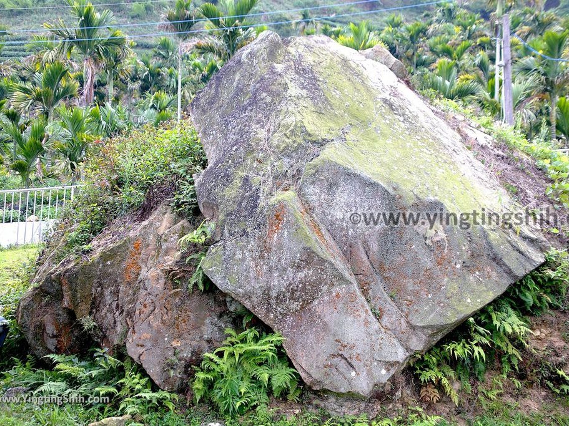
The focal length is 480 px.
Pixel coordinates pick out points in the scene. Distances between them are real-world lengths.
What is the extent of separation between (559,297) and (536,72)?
1462cm

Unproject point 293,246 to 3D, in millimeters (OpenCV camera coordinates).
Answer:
(99, 346, 4999)

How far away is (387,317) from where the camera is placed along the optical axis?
5015 mm

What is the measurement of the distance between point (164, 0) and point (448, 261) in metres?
52.5

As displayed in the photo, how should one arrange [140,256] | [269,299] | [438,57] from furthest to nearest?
1. [438,57]
2. [140,256]
3. [269,299]

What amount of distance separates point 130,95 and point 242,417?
32.6 meters

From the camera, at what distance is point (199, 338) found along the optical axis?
214 inches

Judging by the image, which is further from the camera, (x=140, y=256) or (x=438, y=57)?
(x=438, y=57)

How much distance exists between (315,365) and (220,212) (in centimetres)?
208

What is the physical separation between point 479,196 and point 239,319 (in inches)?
126

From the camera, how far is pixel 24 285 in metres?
7.24

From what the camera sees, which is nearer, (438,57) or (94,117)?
(94,117)

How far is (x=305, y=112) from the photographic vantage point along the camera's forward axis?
6.04 metres

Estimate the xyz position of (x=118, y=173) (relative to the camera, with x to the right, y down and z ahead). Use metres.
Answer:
(-2.51, -0.60, 7.27)

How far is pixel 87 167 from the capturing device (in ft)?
26.5

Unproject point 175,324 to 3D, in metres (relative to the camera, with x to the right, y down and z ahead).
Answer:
(-1.24, 1.27, 5.47)

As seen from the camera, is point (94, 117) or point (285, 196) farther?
point (94, 117)

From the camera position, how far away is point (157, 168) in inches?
278

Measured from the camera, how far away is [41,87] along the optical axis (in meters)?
18.1

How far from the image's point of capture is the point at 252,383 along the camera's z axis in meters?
5.02

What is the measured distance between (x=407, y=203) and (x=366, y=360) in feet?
5.76

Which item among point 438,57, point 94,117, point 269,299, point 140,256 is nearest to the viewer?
point 269,299

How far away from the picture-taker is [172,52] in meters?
33.8
